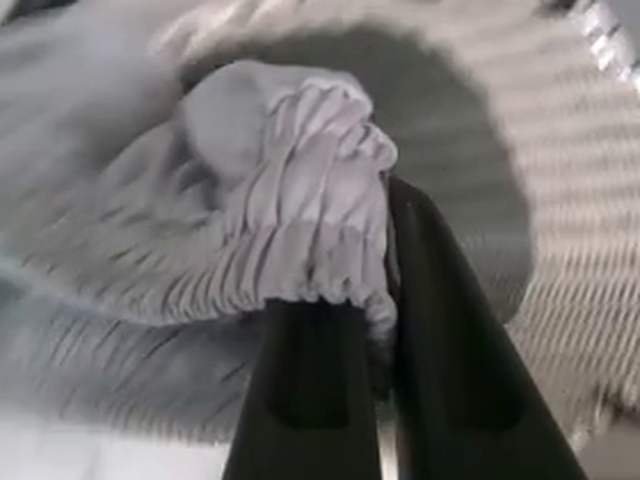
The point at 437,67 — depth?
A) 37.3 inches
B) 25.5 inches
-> B
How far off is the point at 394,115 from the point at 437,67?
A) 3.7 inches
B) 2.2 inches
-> A
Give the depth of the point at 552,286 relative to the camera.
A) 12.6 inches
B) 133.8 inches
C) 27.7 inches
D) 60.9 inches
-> C
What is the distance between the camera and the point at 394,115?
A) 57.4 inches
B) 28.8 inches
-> B
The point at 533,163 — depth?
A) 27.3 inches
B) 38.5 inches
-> A
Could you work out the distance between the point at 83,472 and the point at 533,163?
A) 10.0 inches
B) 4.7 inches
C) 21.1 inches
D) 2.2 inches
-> C
